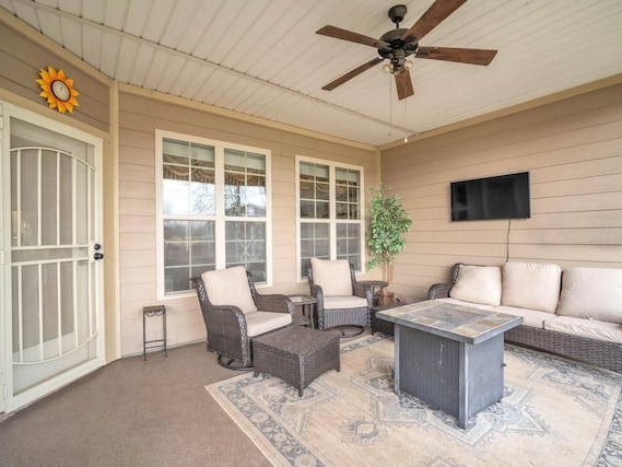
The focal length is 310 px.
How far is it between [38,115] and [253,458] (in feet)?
9.86

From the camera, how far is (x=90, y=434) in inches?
80.3

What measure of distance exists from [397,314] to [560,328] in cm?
171

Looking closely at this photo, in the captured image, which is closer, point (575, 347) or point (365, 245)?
point (575, 347)

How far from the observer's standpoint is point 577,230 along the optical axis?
3.42 metres

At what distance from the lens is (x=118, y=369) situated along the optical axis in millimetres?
3032

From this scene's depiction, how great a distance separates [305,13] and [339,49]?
52 centimetres

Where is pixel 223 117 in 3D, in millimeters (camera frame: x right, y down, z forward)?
(-1135, -1510, 4027)

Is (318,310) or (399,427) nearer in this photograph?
(399,427)

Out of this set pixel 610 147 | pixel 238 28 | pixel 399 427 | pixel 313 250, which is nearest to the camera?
pixel 399 427

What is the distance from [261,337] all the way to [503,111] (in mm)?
4100

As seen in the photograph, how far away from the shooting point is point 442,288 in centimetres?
407

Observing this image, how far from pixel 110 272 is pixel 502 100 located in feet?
16.0

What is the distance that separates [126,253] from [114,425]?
1.76 metres

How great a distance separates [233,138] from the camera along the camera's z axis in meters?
4.10

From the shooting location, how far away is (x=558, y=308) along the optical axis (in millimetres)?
3201

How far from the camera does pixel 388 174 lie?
5577mm

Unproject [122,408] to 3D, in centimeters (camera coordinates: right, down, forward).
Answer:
(-141, 132, 235)

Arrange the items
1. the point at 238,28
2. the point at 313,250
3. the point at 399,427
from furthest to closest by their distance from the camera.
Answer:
1. the point at 313,250
2. the point at 238,28
3. the point at 399,427

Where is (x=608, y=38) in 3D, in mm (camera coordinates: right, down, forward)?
(2502, -1636, 2520)

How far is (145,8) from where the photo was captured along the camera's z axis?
221 centimetres

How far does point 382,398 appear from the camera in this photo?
2.36 metres
